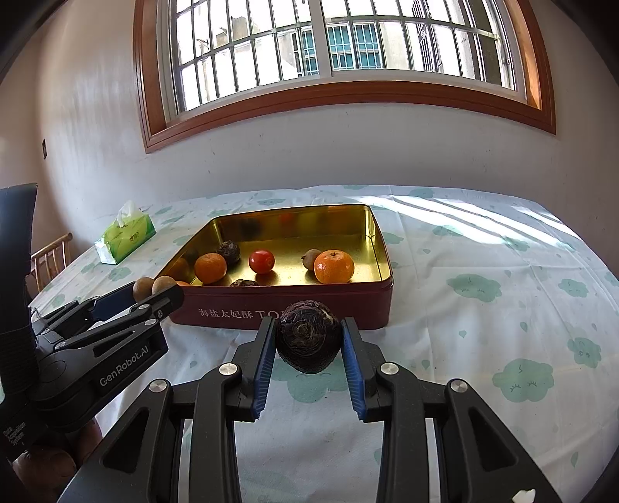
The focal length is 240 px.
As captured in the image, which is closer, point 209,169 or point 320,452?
point 320,452

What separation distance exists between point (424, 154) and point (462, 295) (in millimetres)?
516

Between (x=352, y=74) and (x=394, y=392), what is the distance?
2.663ft

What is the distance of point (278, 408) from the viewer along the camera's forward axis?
144 millimetres

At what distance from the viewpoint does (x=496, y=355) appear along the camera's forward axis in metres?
0.14

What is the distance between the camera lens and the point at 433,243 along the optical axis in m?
0.30

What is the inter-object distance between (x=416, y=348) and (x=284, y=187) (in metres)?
0.66

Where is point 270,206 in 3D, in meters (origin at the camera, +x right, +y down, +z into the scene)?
(-0.083, -0.125, 0.507)

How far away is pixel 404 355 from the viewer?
0.17 meters

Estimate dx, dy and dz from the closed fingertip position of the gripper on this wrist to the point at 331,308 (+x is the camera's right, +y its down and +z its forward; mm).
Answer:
(17, -1, 58)

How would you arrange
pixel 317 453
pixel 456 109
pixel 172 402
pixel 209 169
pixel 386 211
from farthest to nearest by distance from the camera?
1. pixel 209 169
2. pixel 456 109
3. pixel 386 211
4. pixel 317 453
5. pixel 172 402

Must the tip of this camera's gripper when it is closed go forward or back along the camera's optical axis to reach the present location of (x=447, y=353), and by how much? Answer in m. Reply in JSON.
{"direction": "forward", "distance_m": 0.030}

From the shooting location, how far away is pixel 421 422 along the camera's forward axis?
0.05 meters

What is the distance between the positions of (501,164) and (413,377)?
2.496 feet

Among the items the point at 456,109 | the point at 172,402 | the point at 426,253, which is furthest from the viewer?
the point at 456,109

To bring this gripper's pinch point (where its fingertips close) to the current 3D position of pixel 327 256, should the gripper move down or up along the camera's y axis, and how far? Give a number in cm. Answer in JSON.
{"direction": "up", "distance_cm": 4.4}

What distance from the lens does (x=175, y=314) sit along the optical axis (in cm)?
21.8

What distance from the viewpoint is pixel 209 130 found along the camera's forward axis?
0.67 metres

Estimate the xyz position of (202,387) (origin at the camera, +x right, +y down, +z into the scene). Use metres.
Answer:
(-0.035, 0.041, 0.066)

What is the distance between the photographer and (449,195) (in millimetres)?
451

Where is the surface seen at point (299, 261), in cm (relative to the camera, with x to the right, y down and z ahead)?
(-1.1, -0.2, 30.2)

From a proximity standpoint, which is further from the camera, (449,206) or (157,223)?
(157,223)

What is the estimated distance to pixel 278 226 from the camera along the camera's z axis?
0.35 metres

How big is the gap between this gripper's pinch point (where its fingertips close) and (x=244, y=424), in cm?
8.8

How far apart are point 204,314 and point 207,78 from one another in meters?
1.08

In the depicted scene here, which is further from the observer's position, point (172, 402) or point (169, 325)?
point (169, 325)

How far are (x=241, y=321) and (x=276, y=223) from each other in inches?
7.00
